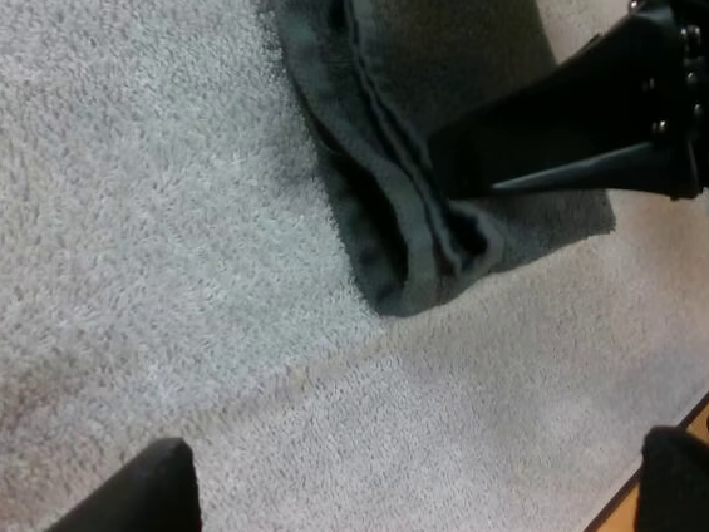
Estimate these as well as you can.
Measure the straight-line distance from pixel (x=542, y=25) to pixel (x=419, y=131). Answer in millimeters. 112 millimeters.
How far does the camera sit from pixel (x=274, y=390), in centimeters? 25.9 centimeters.
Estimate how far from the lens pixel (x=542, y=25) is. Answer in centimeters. 35.8 centimeters.
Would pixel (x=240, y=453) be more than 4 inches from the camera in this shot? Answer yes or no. Yes.
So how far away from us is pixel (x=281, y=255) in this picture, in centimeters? 26.8 centimeters.
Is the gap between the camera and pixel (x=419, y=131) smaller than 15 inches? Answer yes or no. Yes.
